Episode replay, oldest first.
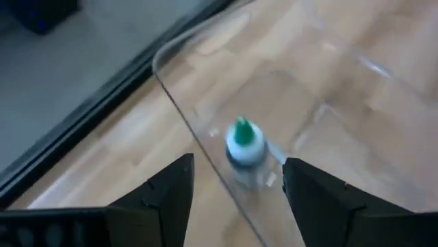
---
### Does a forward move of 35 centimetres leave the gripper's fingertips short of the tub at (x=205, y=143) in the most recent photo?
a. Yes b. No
b

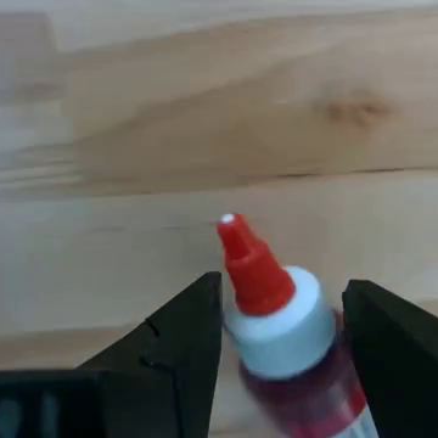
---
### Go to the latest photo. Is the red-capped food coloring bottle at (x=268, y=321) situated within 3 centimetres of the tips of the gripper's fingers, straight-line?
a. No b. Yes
b

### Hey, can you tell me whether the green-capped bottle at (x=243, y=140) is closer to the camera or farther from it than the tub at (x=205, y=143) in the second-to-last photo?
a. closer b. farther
a

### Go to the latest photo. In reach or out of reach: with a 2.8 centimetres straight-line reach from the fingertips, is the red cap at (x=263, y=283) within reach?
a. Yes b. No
a

